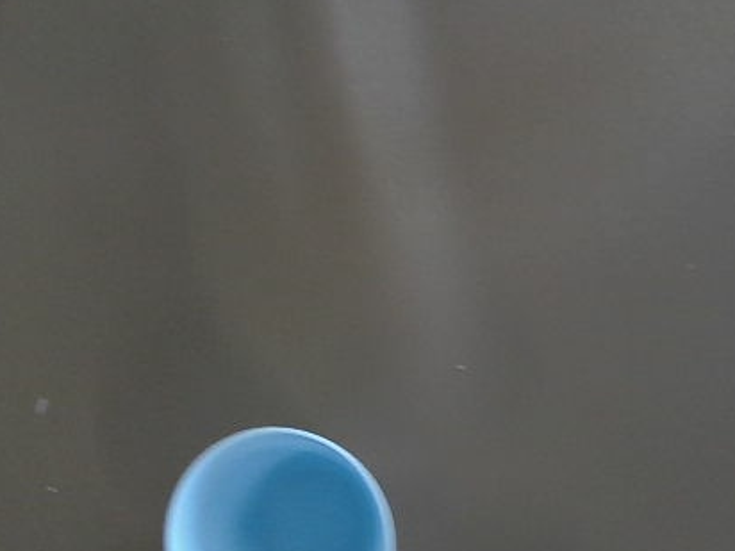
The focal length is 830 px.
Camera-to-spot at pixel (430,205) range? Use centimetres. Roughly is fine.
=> 39 cm
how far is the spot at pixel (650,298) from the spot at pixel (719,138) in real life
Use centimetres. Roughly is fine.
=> 8 cm
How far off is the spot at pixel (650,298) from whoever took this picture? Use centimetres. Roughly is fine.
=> 37 cm
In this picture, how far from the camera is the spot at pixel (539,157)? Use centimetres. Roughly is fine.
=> 39 cm
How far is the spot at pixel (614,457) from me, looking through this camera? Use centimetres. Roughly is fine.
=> 36 cm
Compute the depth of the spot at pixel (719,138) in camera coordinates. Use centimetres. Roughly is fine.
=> 39 cm
